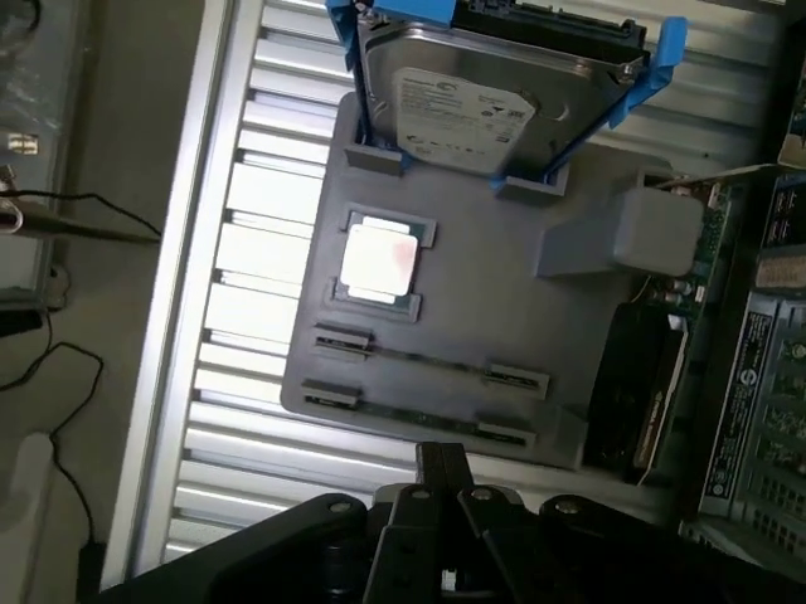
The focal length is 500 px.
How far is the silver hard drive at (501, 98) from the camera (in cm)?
20.4
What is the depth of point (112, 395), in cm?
121.5
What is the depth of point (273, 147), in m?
0.32
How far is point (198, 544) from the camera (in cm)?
32.9
